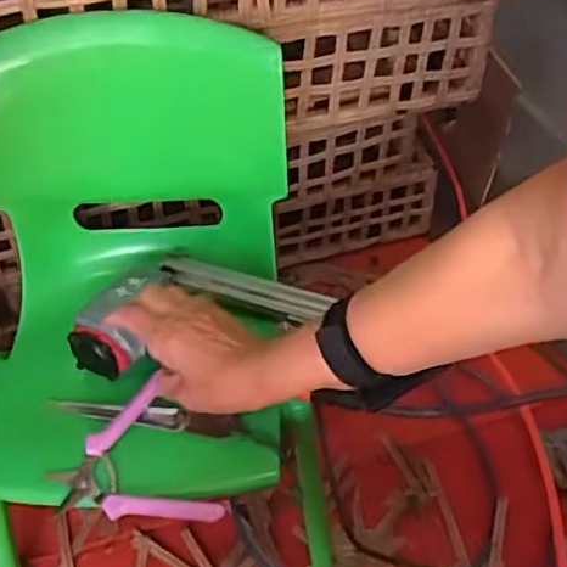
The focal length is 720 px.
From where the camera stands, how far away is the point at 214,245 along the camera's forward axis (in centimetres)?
77.1

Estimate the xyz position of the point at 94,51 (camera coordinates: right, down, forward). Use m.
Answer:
(-0.165, -0.202, 0.634)

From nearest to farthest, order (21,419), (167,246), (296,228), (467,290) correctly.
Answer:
(467,290) < (21,419) < (167,246) < (296,228)

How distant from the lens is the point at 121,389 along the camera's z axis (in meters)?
0.698

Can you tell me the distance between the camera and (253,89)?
638mm

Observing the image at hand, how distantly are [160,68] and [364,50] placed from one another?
0.233 m

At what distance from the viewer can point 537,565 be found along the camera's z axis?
2.596 ft

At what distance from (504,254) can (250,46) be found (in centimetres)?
32.4

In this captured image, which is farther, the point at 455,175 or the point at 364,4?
the point at 455,175

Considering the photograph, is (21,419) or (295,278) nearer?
(21,419)

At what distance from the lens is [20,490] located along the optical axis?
60.8 centimetres

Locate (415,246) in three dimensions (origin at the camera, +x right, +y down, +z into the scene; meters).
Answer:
(0.211, -0.059, 1.150)

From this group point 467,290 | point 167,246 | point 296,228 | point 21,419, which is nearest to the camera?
point 467,290

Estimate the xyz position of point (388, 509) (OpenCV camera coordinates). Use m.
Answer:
(0.126, 0.270, 0.852)

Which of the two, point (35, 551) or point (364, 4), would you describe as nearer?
point (364, 4)

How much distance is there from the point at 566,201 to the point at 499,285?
6.1 cm

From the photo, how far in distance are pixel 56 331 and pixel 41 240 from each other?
9.3 centimetres

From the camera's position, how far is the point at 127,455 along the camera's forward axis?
2.020 ft

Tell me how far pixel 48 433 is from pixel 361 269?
0.586m

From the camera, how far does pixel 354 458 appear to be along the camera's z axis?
0.892 metres

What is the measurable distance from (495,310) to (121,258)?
456mm

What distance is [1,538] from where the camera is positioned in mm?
764

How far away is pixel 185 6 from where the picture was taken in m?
0.687
